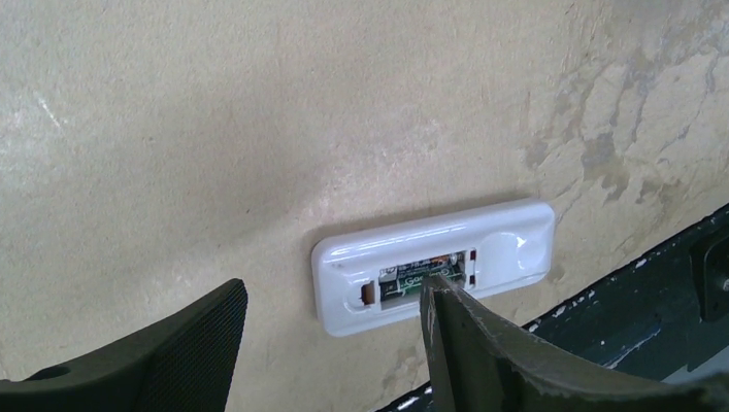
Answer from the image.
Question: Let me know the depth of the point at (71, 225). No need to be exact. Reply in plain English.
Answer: From the lens, the point at (71, 225) is about 7 inches away.

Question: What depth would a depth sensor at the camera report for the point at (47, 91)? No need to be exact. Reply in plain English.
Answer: The estimated depth of the point at (47, 91) from the camera is 6 inches.

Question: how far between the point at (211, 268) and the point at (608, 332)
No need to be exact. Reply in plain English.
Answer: Taking depth into account, the point at (211, 268) and the point at (608, 332) are 11 inches apart.

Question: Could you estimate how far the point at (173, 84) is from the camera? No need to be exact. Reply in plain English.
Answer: The estimated depth of the point at (173, 84) from the camera is 7 inches.

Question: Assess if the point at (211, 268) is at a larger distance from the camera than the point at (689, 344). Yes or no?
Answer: No.

